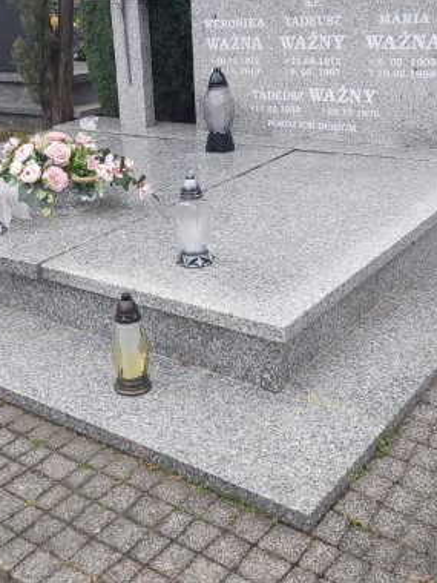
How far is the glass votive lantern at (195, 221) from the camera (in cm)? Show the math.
Endpoints: (193, 175), (192, 268)
Actual span ≈ 33.6 cm
Span in pixels = √((193 − 192)² + (268 − 175)²) = 93 px
Focal length ≈ 740 px
Distance = focal length × actual span / span in pixels = 740 × 33.6 / 93 = 267.4 cm
